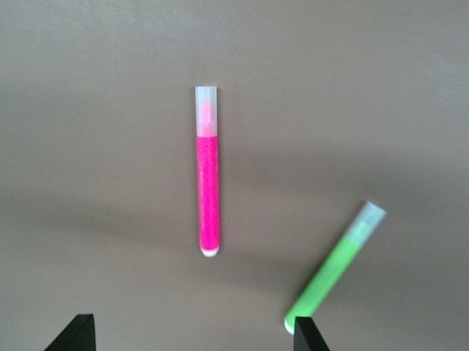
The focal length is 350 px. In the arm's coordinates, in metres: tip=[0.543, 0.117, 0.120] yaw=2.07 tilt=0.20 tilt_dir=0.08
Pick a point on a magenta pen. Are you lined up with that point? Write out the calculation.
Magenta pen: pixel (206, 94)
Going straight down, the gripper lands at: (218, 231)
Error right in the image ≈ -0.007 m
Error up in the image ≈ 0.105 m
Image right, in the arm's axes = (cos(yaw), sin(yaw)) = (cos(2.07), sin(2.07)) = (-0.479, 0.878)
Image up, in the arm's axes = (-sin(yaw), cos(yaw)) = (-0.878, -0.479)
Move = error right × image right + error up × image up = -0.007 × (-0.479, 0.878) + 0.105 × (-0.878, -0.479) = (-0.089, -0.056) m
Goal = tip + move = (0.543, 0.117) + (-0.089, -0.056) = (0.454, 0.061) m
Distance to move = √((-0.089)² + (-0.056)²) = 0.105 m
Lined up (within 0.02 m)? 0.105 ≥ 0.02, so no
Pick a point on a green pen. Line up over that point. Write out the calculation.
Green pen: pixel (372, 214)
Going straight down, the gripper lands at: (218, 231)
Error right in the image ≈ 0.120 m
Error up in the image ≈ 0.015 m
Image right, in the arm's axes = (cos(yaw), sin(yaw)) = (cos(2.07), sin(2.07)) = (-0.479, 0.878)
Image up, in the arm's axes = (-sin(yaw), cos(yaw)) = (-0.878, -0.479)
Move = error right × image right + error up × image up = 0.120 × (-0.479, 0.878) + 0.015 × (-0.878, -0.479) = (-0.071, 0.098) m
Goal = tip + move = (0.543, 0.117) + (-0.071, 0.098) = (0.472, 0.215) m
Distance to move = √((-0.071)² + 0.098²) = 0.121 m
Lined up to begin with (within 0.02 m)? 0.121 ≥ 0.02, so no
